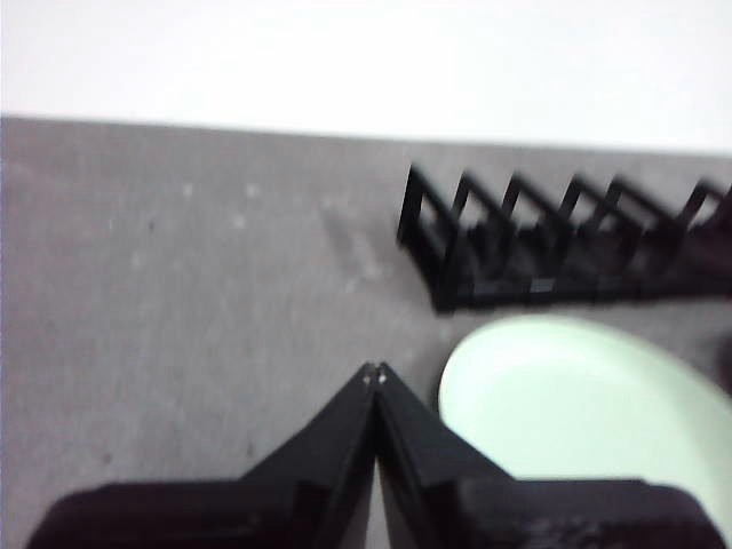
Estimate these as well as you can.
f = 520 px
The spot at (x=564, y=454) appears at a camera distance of 31.6 cm.
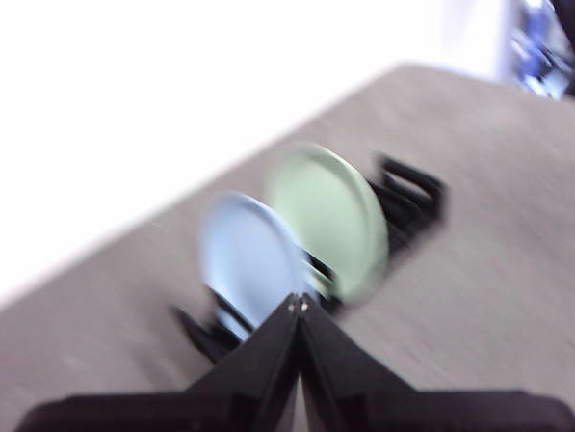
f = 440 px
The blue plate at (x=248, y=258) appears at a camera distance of 55.8 cm.
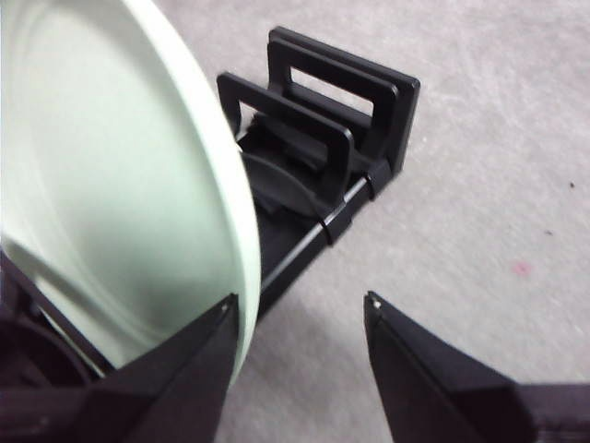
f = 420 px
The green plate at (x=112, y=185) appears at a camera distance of 17.2 cm.
